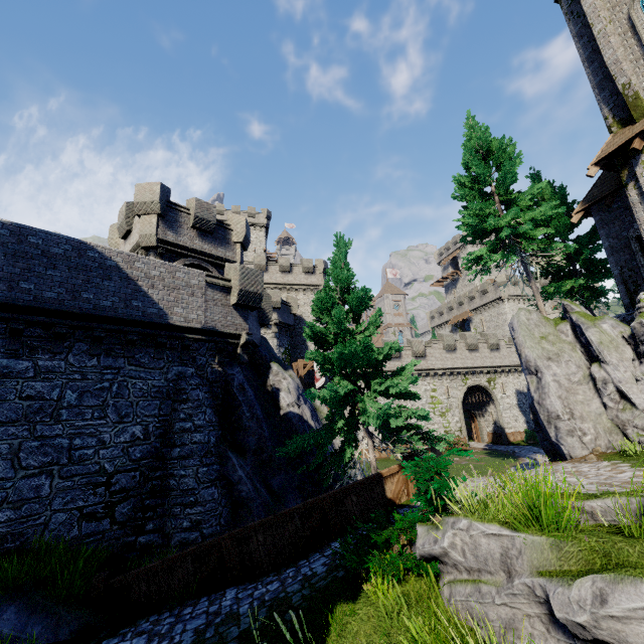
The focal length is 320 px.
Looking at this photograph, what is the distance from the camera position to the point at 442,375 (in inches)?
1399

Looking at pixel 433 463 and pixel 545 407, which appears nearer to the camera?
pixel 433 463

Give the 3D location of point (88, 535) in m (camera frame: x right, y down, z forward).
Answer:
(-6.97, 6.37, 9.59)

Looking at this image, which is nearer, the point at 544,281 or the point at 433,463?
the point at 433,463

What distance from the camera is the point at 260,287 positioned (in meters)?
15.1

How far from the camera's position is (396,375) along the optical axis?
40.9 ft

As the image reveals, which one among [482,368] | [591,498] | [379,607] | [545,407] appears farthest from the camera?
[482,368]

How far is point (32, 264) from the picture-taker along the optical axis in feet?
32.1

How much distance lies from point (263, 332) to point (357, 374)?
22.4 meters

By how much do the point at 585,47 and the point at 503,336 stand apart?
4324cm

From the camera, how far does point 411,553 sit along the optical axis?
5.55m

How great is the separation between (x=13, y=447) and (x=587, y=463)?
1664 cm

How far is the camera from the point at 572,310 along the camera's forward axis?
1380cm

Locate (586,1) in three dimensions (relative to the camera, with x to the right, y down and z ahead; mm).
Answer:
(11247, -13647, 13711)

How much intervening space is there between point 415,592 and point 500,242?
1753cm

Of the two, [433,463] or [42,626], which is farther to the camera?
[42,626]

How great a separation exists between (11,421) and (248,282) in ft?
29.6

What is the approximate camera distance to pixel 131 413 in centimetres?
1114

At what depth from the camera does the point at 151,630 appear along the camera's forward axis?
274 inches

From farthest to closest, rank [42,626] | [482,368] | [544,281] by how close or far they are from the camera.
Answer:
[544,281]
[482,368]
[42,626]

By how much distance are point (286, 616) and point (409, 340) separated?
31198mm

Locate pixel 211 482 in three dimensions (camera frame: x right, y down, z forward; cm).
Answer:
(-381, 555, 1112)

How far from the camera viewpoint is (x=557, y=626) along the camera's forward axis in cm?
369
